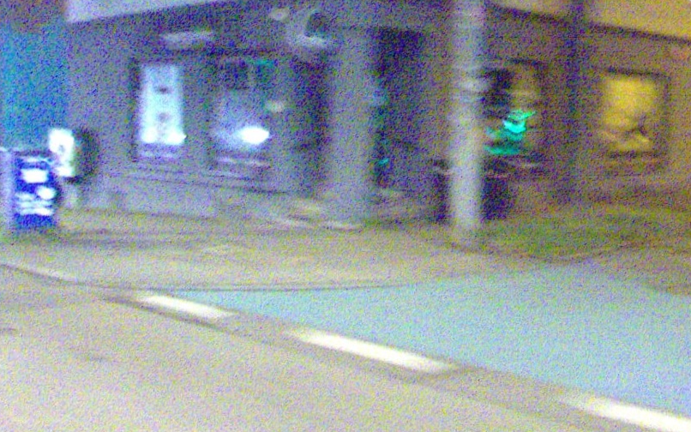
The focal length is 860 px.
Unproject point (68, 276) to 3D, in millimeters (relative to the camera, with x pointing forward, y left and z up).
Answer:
(11027, 3156, -654)

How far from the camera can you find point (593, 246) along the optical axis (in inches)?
447

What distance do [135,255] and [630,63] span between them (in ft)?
36.1

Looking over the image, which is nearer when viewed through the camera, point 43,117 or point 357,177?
point 357,177

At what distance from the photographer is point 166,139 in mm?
18307

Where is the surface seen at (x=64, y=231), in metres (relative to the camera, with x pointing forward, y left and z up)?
(16.10, 4.69, -0.21)

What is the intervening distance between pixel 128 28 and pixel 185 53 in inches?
99.3

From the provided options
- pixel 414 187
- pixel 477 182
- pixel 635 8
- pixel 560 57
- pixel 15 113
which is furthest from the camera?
pixel 15 113

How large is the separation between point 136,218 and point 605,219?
9.75 m

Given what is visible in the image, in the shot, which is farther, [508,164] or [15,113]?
[15,113]

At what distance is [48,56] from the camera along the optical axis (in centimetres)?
2652

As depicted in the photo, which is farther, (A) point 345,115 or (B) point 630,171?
(B) point 630,171

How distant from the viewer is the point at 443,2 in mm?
14241

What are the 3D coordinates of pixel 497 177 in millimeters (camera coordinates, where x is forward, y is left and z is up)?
(14163, -2522, 617)

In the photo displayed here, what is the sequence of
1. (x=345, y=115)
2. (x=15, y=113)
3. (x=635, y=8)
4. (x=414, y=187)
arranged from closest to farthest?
(x=345, y=115) → (x=414, y=187) → (x=635, y=8) → (x=15, y=113)

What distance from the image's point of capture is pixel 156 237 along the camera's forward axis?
14.4m

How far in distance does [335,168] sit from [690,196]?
26.9 ft

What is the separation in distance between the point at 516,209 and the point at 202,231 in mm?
5535

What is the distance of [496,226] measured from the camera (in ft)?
41.5

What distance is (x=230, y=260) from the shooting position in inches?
454

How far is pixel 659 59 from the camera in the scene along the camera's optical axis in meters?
18.5

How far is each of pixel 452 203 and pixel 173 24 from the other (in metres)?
6.91

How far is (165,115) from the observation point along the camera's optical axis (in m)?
18.2
